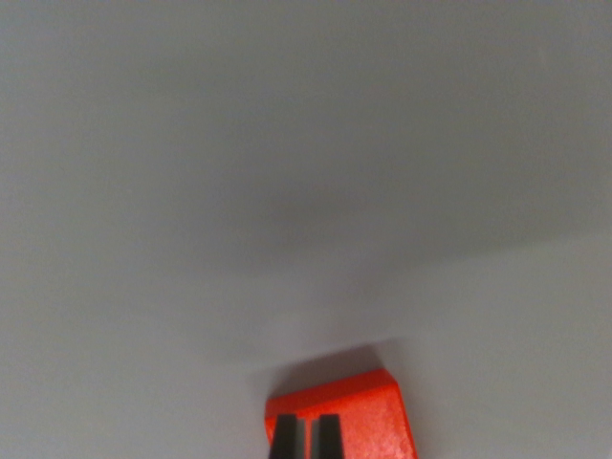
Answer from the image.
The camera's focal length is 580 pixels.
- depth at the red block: 18.8 centimeters
